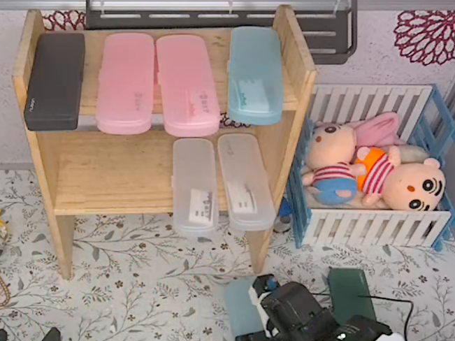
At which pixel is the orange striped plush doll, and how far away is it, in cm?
(402, 177), 102.7 cm
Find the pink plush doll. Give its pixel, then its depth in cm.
(334, 149), 106.4 cm
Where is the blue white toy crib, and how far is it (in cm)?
(425, 120), 116.7 cm
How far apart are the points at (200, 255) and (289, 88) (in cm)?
44.4
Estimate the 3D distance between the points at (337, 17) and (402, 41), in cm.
19.4
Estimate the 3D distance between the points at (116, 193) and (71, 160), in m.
0.118
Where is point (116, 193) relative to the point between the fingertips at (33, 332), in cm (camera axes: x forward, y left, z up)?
18.8, -10.1, 20.1
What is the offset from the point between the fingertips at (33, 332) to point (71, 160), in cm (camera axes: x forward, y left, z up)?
23.9, -1.5, 26.4
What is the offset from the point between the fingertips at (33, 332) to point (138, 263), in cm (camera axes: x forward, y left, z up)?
34.6, -13.4, 6.5
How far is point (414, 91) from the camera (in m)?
1.106
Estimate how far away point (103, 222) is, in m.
1.141
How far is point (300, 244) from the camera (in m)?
1.086
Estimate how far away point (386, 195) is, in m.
1.050
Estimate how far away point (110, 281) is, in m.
1.041
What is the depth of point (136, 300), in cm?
101.2
